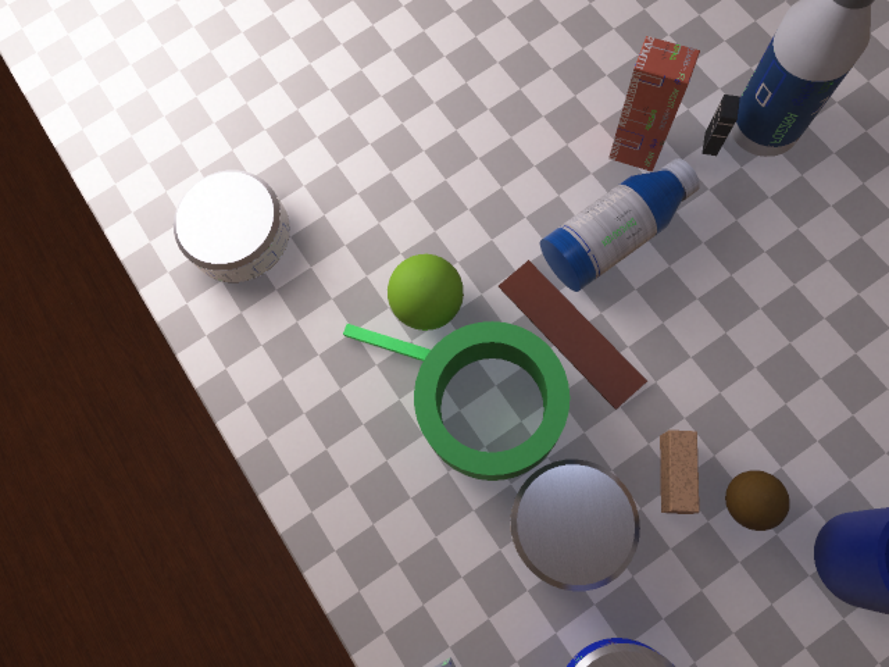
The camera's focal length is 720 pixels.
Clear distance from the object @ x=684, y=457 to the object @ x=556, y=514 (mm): 21 millimeters
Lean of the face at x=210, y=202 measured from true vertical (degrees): 90°
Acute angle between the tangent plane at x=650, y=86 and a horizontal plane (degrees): 90°
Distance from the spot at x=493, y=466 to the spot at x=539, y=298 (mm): 143 millimeters
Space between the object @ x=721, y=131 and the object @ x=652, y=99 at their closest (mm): 32 millimeters
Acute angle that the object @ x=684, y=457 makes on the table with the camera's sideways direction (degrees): 86°
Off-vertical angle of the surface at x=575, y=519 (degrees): 90°
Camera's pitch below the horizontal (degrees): 74°
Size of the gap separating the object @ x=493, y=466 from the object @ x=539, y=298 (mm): 14 millimeters
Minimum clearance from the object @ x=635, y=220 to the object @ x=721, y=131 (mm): 35 millimeters
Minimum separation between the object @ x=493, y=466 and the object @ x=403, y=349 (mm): 4 millimeters
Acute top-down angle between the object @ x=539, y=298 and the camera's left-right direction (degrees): 49°
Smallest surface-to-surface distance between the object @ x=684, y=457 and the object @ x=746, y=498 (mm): 21 millimeters
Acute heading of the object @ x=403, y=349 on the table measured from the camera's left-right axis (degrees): 19°
